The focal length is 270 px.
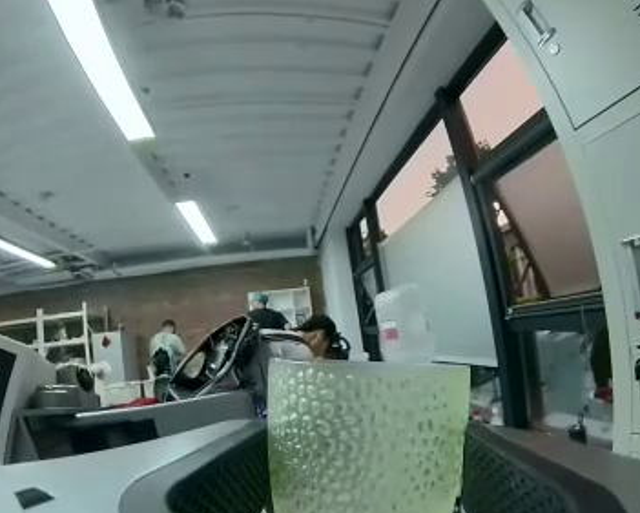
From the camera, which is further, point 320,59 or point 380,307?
point 320,59

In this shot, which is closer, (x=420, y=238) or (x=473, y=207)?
(x=473, y=207)

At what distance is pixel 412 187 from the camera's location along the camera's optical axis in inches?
89.47

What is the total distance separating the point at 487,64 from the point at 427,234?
1.235 meters

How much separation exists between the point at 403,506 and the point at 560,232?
4.598 feet

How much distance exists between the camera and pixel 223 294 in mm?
4402

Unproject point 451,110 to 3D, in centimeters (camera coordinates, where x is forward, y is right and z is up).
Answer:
(156.7, 80.7, 96.3)

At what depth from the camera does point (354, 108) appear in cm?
217.7

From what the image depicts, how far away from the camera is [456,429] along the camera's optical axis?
0.068 metres

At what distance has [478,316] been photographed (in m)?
1.464

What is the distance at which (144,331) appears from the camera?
161.98 inches

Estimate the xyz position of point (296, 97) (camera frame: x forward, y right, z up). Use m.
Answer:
(2.024, -0.205, 1.216)

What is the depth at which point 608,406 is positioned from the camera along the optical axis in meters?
0.720

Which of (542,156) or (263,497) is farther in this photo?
(542,156)

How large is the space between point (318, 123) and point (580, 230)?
6.894ft

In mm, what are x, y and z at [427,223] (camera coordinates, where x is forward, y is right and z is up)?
(2034, 824, 268)

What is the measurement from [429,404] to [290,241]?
179.68 inches

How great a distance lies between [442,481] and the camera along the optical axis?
65 mm

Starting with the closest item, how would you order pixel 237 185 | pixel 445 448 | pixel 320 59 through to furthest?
pixel 445 448
pixel 320 59
pixel 237 185

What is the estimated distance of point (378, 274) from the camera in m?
2.958

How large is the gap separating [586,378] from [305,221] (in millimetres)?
3968

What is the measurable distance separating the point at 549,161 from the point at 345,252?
3069 millimetres

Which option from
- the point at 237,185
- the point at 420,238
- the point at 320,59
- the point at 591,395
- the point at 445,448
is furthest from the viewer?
the point at 237,185
